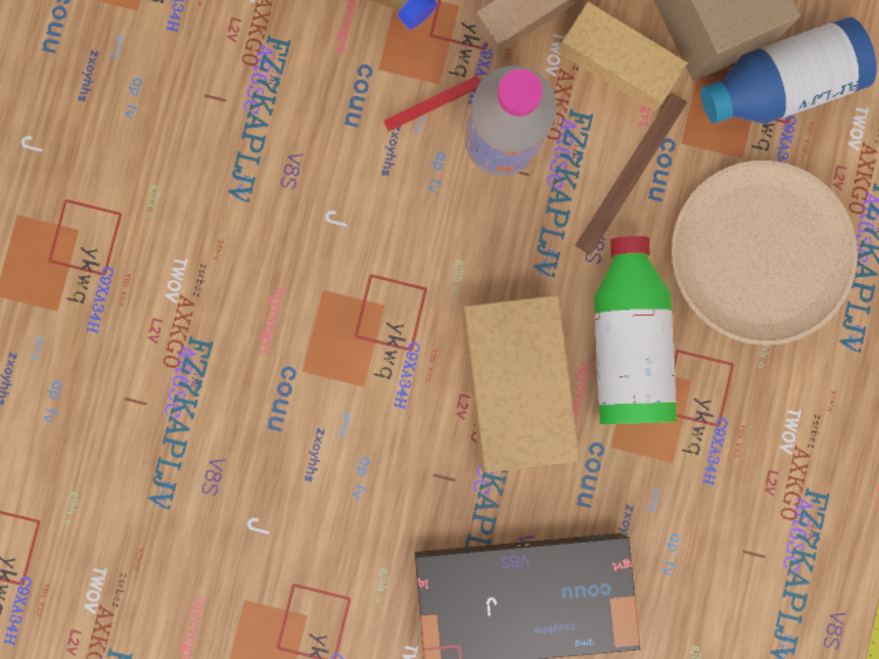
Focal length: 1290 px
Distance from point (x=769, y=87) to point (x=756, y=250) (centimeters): 13.0
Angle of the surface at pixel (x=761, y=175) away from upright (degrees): 61
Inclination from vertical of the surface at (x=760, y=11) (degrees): 90
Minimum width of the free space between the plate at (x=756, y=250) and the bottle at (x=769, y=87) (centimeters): 2.9
